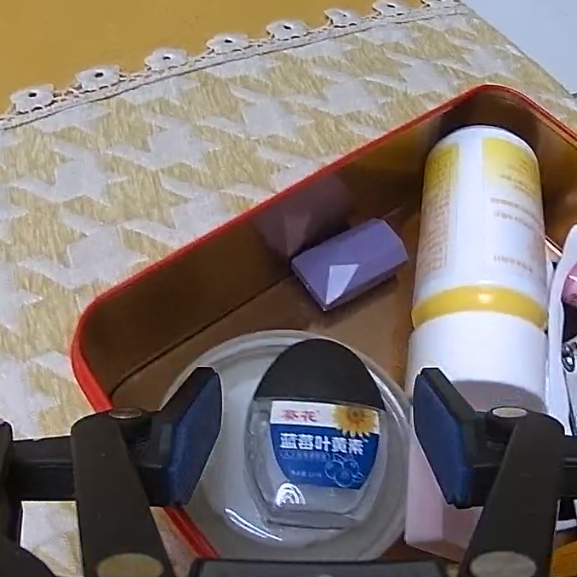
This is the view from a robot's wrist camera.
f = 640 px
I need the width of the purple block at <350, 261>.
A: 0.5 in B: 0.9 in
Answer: B
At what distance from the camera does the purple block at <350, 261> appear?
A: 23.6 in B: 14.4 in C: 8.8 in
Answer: C
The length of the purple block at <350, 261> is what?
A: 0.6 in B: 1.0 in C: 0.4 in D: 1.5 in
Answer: D
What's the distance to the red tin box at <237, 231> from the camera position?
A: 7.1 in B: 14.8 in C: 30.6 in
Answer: A
